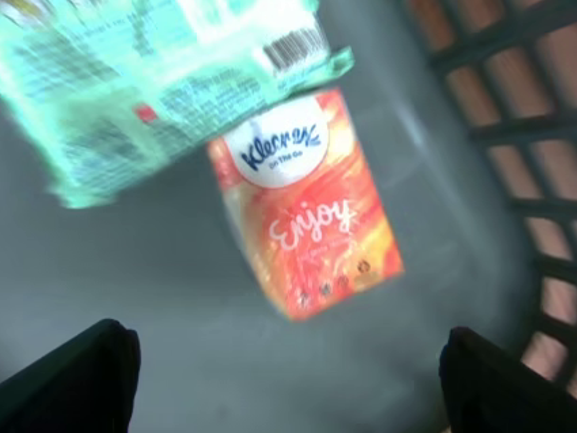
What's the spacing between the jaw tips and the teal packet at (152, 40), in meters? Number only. 0.112
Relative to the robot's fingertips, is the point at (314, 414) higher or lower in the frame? lower
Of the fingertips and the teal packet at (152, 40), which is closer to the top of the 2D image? the teal packet at (152, 40)
